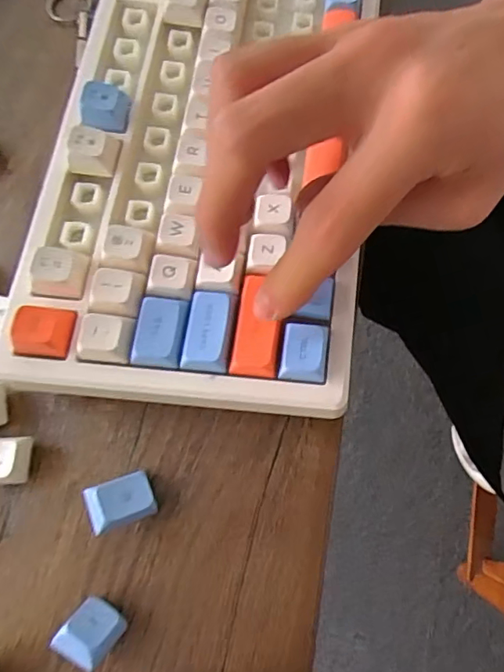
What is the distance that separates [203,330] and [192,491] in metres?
0.07

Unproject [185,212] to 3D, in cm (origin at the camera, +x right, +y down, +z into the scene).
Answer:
(-2.5, -5.2, 22.1)

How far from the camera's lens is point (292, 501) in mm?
206

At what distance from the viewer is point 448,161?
14.5 cm

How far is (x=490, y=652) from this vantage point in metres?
0.78

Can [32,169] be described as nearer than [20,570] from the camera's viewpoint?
No

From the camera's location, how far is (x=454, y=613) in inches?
31.90

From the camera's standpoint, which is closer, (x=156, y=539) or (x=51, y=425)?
(x=156, y=539)

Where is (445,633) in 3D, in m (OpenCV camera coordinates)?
(0.329, 0.499, 0.802)

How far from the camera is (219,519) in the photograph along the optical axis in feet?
0.68

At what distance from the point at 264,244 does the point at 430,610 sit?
0.85 metres

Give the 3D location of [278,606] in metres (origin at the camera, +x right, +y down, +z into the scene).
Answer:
(0.012, 0.103, 0.194)

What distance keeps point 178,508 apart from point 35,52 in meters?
0.25

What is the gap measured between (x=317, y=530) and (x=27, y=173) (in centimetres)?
22.2

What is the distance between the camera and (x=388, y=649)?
31.88 inches

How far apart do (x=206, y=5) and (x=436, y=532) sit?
86.8cm

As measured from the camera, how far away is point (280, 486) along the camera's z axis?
0.21m

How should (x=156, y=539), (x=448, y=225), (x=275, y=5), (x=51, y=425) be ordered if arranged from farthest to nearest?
(x=275, y=5), (x=51, y=425), (x=156, y=539), (x=448, y=225)

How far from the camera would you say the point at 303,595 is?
7.61 inches

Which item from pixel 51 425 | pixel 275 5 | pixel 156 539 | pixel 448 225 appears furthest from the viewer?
pixel 275 5

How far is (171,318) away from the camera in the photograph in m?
0.21

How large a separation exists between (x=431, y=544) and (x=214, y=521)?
0.79 metres

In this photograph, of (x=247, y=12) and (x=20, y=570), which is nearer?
(x=20, y=570)
